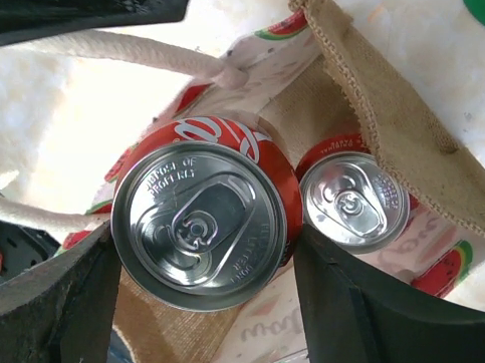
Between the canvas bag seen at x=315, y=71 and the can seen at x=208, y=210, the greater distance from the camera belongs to the canvas bag.
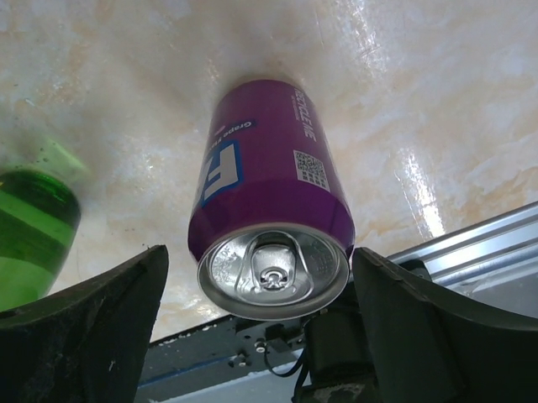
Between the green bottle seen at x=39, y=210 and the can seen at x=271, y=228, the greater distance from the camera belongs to the green bottle.
